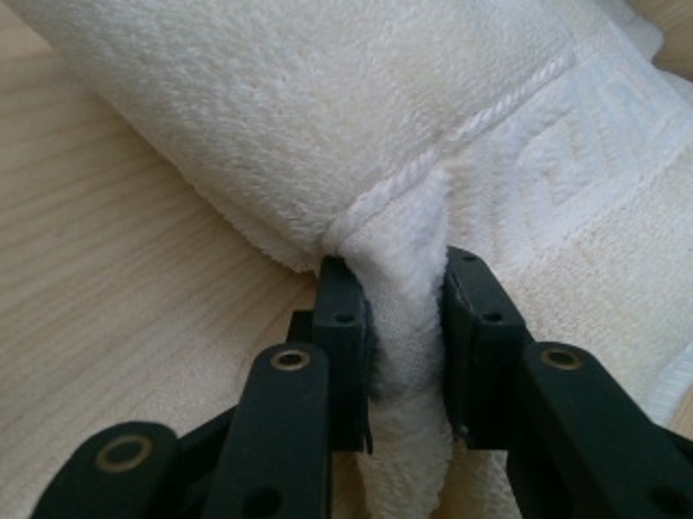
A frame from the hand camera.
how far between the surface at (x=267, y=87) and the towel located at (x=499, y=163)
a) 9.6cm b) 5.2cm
b) 5.2cm
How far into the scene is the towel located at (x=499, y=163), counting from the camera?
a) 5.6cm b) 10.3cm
b) 10.3cm
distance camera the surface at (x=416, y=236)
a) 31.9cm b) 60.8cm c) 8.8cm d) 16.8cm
c) 8.8cm
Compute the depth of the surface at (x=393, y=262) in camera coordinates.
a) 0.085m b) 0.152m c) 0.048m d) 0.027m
a) 0.085m
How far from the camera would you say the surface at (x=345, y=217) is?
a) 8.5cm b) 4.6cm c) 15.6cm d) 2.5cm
a) 8.5cm
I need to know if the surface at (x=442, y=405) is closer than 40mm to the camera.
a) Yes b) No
b) No
